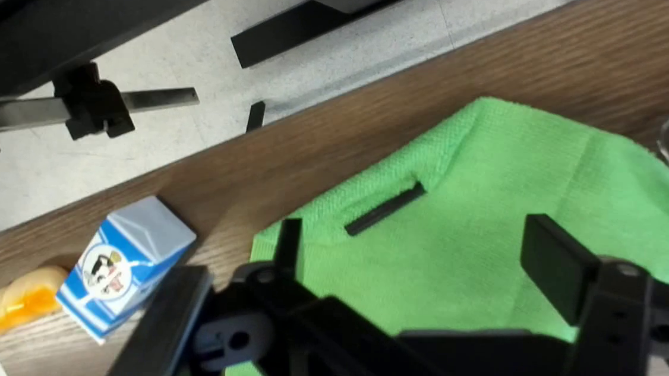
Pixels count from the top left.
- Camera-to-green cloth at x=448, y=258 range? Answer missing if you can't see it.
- 23.8 centimeters
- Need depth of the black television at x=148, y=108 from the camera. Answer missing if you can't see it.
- missing
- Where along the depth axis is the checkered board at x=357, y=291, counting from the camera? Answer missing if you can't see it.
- missing
